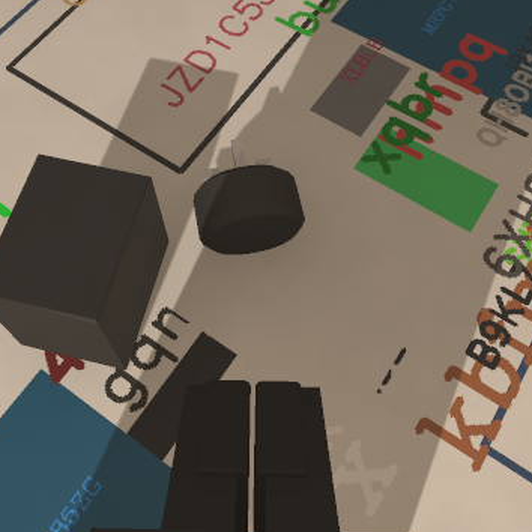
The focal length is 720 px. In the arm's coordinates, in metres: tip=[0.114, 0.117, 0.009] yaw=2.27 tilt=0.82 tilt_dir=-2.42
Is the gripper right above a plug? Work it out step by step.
Plug: at (247, 206)
Going straight down, the gripper lands at: (257, 487)
Error right in the image ~ -0.005 m
Error up in the image ~ 0.090 m
Image right, in the arm's axes = (cos(yaw), sin(yaw)) = (cos(2.27), sin(2.27)) = (-0.644, 0.765)
Image up, in the arm's axes = (-sin(yaw), cos(yaw)) = (-0.765, -0.644)
Move = error right * image right + error up * image up = -0.005 * (-0.644, 0.765) + 0.090 * (-0.765, -0.644) = (-0.066, -0.062) m
Goal = tip + move = (0.114, 0.117) + (-0.066, -0.062) = (0.048, 0.055) m
Distance to move = sqrt((-0.066)**2 + (-0.062)**2) = 0.091 m
Lined up (within 0.02 m)? 0.091 >= 0.02, so no
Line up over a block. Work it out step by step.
Block: at (77, 260)
Going straight down, the gripper lands at: (257, 487)
Error right in the image ~ -0.060 m
Error up in the image ~ 0.061 m
Image right, in the arm's axes = (cos(yaw), sin(yaw)) = (cos(2.27), sin(2.27)) = (-0.644, 0.765)
Image up, in the arm's axes = (-sin(yaw), cos(yaw)) = (-0.765, -0.644)
Move = error right * image right + error up * image up = -0.060 * (-0.644, 0.765) + 0.061 * (-0.765, -0.644) = (-0.008, -0.085) m
Goal = tip + move = (0.114, 0.117) + (-0.008, -0.085) = (0.106, 0.032) m
Distance to move = sqrt((-0.008)**2 + (-0.085)**2) = 0.085 m
Lined up before moving (within 0.02 m)? 0.085 >= 0.02, so no
